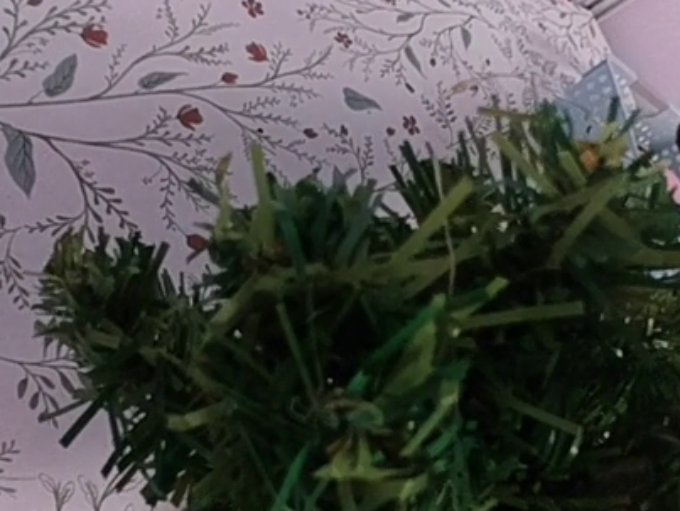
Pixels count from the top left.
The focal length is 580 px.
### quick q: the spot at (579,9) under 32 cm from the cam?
No

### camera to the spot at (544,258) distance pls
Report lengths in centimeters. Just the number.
8.1

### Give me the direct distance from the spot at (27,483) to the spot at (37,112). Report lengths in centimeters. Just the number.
17.5

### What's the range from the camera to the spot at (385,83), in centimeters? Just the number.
41.5

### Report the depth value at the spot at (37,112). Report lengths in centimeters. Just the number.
26.0

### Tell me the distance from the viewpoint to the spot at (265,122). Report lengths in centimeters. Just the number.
34.0

